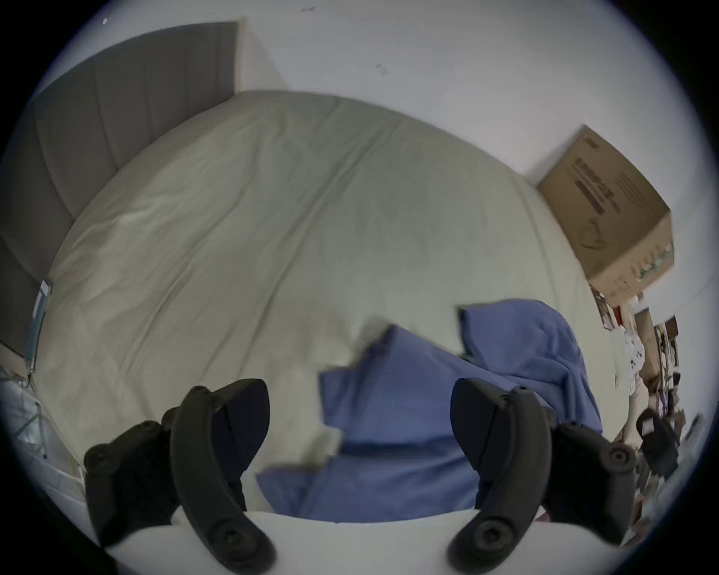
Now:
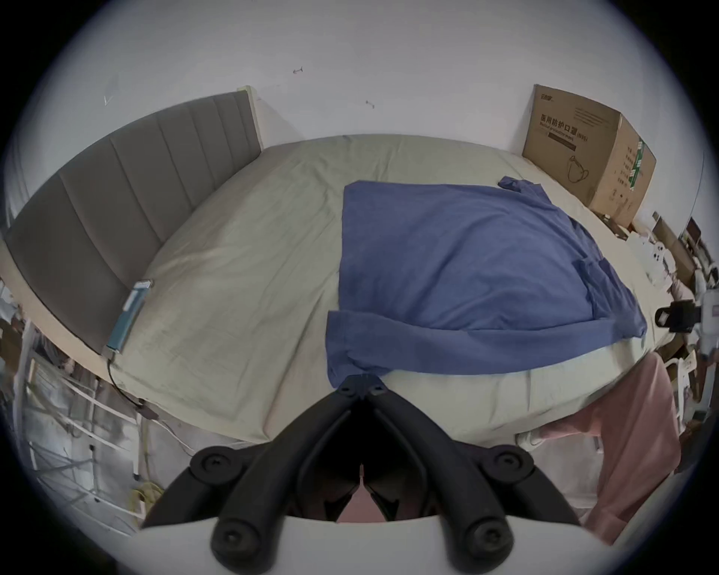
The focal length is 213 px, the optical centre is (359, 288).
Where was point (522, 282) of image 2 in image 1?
hidden
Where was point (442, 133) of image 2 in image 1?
[456, 129]
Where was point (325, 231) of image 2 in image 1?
[203, 280]
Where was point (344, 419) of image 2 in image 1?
on the gripper
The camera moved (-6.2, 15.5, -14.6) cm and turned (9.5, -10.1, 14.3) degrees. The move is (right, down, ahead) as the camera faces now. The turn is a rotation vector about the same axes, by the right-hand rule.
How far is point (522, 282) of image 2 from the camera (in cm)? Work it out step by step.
Same point in image 1: hidden, so can't triangulate
Depth ~ 26.4 cm
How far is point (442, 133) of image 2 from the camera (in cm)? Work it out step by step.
Same point in image 1: (456, 129)
Lens distortion: too large to triangulate
Depth ~ 86.8 cm
